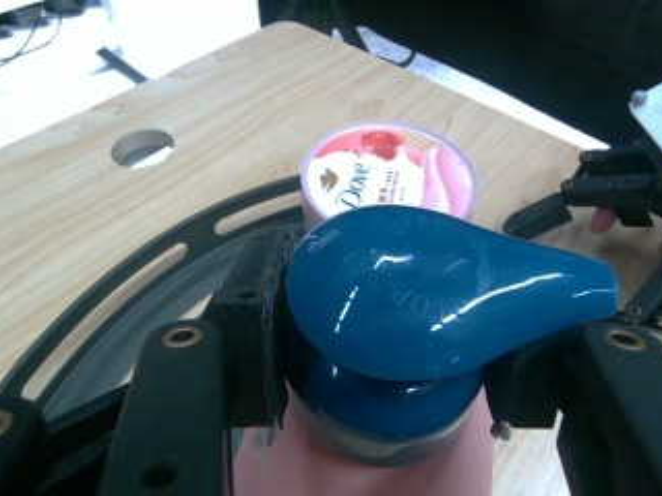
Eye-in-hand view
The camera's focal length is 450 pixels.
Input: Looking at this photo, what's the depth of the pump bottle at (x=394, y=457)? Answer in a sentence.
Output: I'd say 8.9 centimeters.
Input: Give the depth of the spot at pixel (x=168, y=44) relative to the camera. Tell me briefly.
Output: 172.9 centimeters, roughly.
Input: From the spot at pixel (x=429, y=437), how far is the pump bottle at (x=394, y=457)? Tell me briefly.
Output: ~1.1 centimeters
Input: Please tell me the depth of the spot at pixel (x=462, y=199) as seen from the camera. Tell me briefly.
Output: Estimated at 23.4 centimeters.
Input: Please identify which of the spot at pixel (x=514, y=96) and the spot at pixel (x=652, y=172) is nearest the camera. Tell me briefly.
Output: The spot at pixel (x=652, y=172), by the look of it.
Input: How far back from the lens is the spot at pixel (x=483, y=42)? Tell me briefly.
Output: Estimated at 119.8 centimeters.
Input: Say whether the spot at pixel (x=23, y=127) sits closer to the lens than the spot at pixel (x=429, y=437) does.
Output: no
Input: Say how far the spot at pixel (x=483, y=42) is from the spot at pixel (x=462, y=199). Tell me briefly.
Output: About 115.1 centimeters, straight-line.
